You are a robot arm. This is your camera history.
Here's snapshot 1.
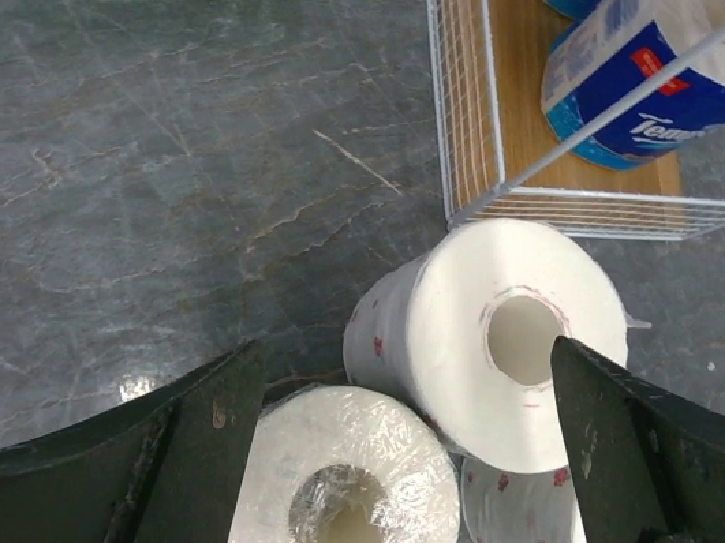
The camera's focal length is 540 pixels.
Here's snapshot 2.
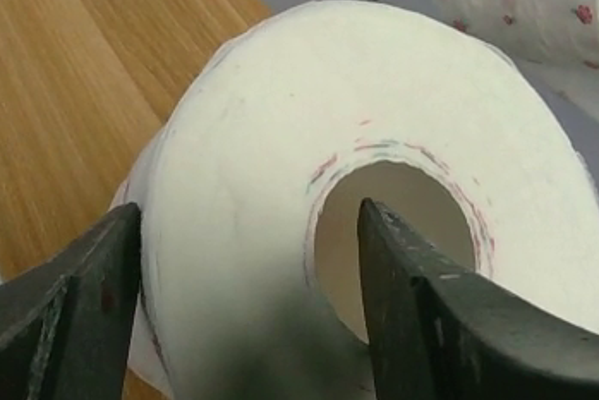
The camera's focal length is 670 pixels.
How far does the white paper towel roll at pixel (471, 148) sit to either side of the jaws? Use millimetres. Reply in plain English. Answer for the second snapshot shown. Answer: For the white paper towel roll at pixel (471, 148): 49 millimeters right.
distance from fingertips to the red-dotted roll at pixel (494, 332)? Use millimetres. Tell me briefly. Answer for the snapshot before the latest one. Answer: 87 millimeters in a straight line.
